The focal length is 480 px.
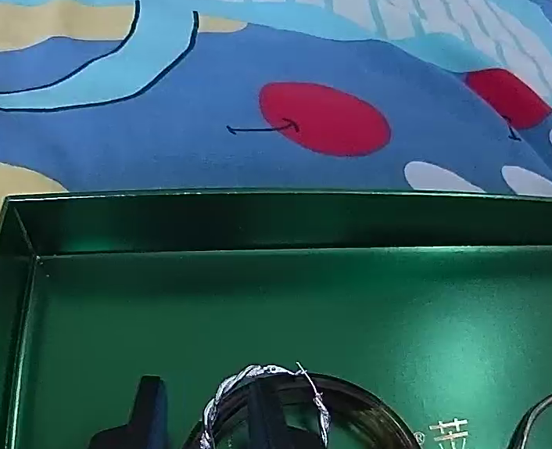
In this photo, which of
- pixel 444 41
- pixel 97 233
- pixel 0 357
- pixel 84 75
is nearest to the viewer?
pixel 0 357

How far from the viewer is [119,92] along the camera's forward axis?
0.773ft

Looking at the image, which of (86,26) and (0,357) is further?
(86,26)

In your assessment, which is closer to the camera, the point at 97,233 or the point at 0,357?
the point at 0,357

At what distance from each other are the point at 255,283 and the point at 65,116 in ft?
0.432

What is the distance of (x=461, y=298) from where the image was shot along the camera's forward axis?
182 millimetres

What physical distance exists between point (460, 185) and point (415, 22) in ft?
0.555

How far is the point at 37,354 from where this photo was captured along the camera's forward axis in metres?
0.140

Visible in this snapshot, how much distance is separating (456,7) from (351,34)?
158mm

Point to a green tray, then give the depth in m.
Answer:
(163, 217), 0.160 m

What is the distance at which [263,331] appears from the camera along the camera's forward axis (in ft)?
0.527

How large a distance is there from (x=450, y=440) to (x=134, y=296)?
120 millimetres

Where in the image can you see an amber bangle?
(391,436)

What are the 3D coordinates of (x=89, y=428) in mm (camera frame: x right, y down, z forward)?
(-56, 62, 129)

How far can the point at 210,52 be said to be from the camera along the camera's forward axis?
26.8 cm

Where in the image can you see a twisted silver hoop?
[224, 436]

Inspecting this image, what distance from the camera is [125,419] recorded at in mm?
133

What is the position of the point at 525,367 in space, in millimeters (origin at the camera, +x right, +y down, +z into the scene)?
(101, 53, 166)

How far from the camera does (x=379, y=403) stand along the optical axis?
0.139 metres

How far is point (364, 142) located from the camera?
230mm
